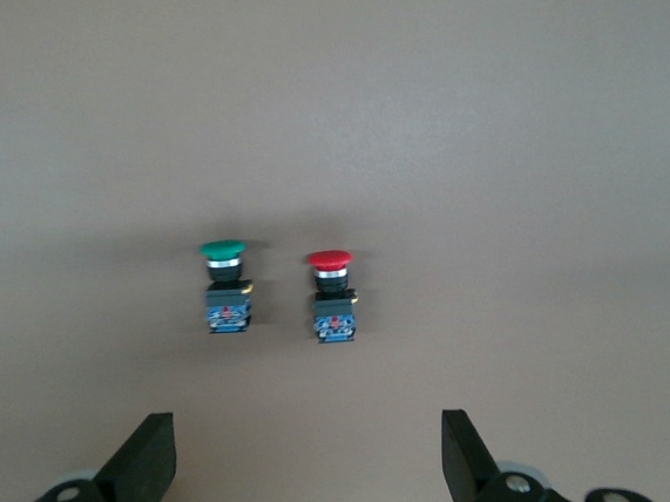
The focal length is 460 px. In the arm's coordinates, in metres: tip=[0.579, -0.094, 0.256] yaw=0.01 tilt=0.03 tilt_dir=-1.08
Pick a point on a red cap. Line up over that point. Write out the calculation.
Red cap: pixel (329, 260)
Going straight down, the gripper lands at: (319, 283)
Offset right in the picture ~ 0.009 m
Offset up in the picture ~ 0.020 m
Picture right, in the arm's axes = (cos(yaw), sin(yaw)) = (cos(0.01), sin(0.01)) = (1.000, 0.010)
Picture up, in the arm's axes = (-sin(yaw), cos(yaw)) = (-0.010, 1.000)
Move = offset right * picture right + offset up * picture up = 0.009 * (1.000, 0.010) + 0.020 * (-0.010, 1.000) = (0.009, 0.020) m
Target = tip + move = (0.579, -0.094) + (0.009, 0.020) = (0.588, -0.074) m
Distance to move = sqrt(0.009**2 + 0.020**2) = 0.022 m
Lined up to begin with (within 0.02 m)? 0.022 >= 0.02, so no
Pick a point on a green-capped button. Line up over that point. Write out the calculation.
Green-capped button: pixel (220, 251)
Going straight down, the gripper lands at: (319, 283)
Offset right in the picture ~ -0.084 m
Offset up in the picture ~ 0.030 m
Picture right, in the arm's axes = (cos(yaw), sin(yaw)) = (cos(0.01), sin(0.01)) = (1.000, 0.010)
Picture up, in the arm's axes = (-sin(yaw), cos(yaw)) = (-0.010, 1.000)
Move = offset right * picture right + offset up * picture up = -0.084 * (1.000, 0.010) + 0.030 * (-0.010, 1.000) = (-0.084, 0.029) m
Target = tip + move = (0.579, -0.094) + (-0.084, 0.029) = (0.495, -0.065) m
Distance to move = sqrt((-0.084)**2 + 0.029**2) = 0.089 m
Lined up to begin with (within 0.02 m)? 0.089 >= 0.02, so no
